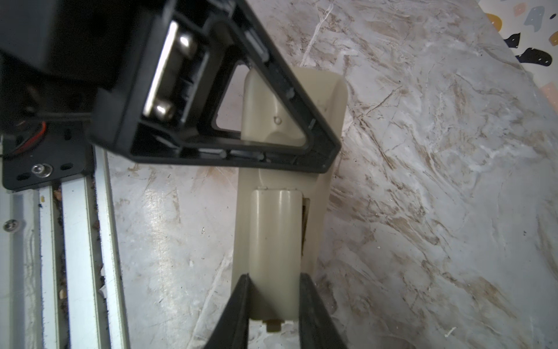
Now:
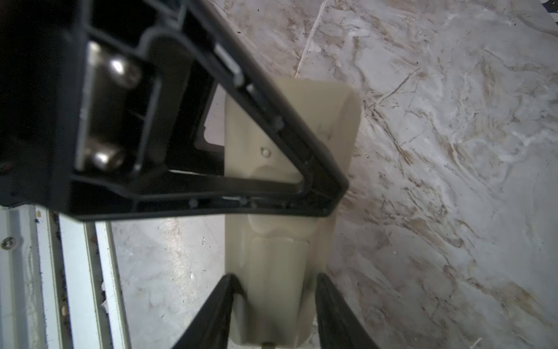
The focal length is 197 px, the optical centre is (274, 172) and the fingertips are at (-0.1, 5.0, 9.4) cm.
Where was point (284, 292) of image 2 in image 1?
[283, 247]
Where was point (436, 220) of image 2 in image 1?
[416, 219]
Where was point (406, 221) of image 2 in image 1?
[389, 219]
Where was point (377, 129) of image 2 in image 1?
[364, 137]
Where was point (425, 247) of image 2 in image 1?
[405, 243]
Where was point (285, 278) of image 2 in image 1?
[286, 231]
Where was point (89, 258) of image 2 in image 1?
[90, 244]
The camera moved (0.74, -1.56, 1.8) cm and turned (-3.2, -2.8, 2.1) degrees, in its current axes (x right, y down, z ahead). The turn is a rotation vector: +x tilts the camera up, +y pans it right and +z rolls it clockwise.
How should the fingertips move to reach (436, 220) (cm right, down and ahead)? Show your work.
Match in image 1: (416, 219)
Lens distortion: small
Without the rotation = (416, 219) rotated by (3.2, 2.8, -2.1) degrees = (431, 204)
Parallax in y = 204 - 220 = -16 px
Pixels from centre = 204 - 172 = 32 px
Depth = (focal length · move down - pixels from centre · move ahead) / parallax = (197 · (-1.56) - 32 · 1.8) / (-16) = (-307.32 - 57.6) / (-16) = -364.92 / (-16) = 22.8 cm
Right of the camera ≈ 18.9 cm
Down from the camera ≈ 5.2 cm
Offset = (right, down, depth) - fingertips = (18.9, 5.2, 22.8) - (-0.1, 5.0, 9.4) = (19.0, 0.2, 13.4) cm
Between the fingers? no
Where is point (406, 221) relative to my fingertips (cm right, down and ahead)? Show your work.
Match in image 1: (389, 219)
Lens distortion: small
Without the rotation = (389, 219) rotated by (3.2, 2.8, -2.1) degrees = (402, 204)
Parallax in y = 204 - 221 = -17 px
Pixels from centre = 204 - 172 = 32 px
Depth = (focal length · move down - pixels from centre · move ahead) / parallax = (197 · (-1.56) - 32 · 1.8) / (-17) = (-307.32 - 57.6) / (-17) = -364.92 / (-17) = 21.5 cm
Right of the camera ≈ 14.5 cm
Down from the camera ≈ 5.0 cm
Offset = (right, down, depth) - fingertips = (14.5, 5.0, 21.5) - (-0.1, 5.0, 9.4) = (14.6, 0.0, 12.1) cm
Between the fingers? no
